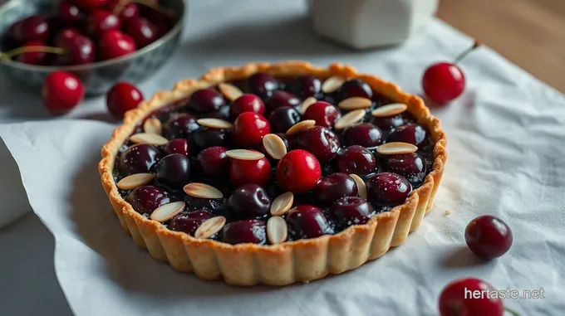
What's the depth of the dark cherry seen at (307, 222) in this frame?
484 mm
Could you estimate how far the red cherry seen at (488, 236) is from the camera?
490 mm
Estimate depth: the golden pastry crust seen at (285, 253).
476 mm
Give the depth of the almond garnish seen at (202, 191) relative to the camera.
515 mm
